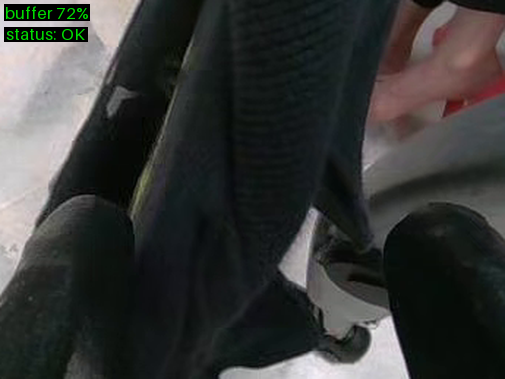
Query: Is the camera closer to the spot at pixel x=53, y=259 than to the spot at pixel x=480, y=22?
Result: Yes
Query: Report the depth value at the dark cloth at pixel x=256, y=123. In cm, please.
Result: 8.0
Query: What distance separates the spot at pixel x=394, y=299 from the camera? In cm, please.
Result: 9.3
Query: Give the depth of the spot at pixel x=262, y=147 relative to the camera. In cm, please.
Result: 8.2
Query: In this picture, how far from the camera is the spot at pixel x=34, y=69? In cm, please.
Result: 80.9
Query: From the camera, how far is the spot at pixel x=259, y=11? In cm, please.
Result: 7.2
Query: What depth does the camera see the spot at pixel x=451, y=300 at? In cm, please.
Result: 7.7
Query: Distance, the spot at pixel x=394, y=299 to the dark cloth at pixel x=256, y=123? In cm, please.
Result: 3.6
